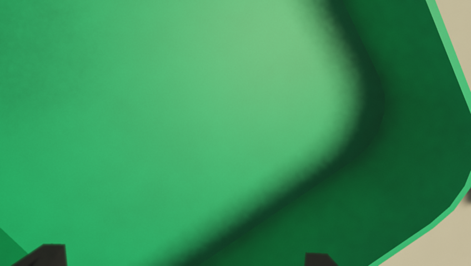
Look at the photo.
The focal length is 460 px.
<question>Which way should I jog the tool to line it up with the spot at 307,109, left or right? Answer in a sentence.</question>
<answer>For the spot at 307,109, it's right.</answer>
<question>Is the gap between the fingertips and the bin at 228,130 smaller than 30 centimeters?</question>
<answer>yep</answer>
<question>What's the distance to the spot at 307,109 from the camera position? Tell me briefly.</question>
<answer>Maybe 29.1 centimeters.</answer>
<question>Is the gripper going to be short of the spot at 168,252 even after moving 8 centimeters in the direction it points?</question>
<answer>yep</answer>
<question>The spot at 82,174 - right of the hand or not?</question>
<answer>nope</answer>
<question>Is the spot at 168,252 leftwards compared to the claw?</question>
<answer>yep</answer>
